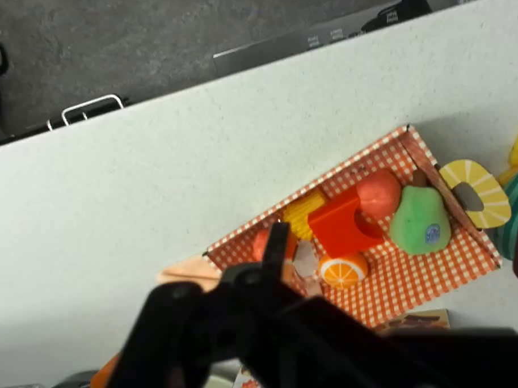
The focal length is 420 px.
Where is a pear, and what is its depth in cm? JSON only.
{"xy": [421, 221], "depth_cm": 44.4}
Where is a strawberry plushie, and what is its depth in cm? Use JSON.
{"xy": [379, 193], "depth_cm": 44.9}
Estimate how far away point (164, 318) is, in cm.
9.8
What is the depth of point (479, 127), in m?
0.47
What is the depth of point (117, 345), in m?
0.67
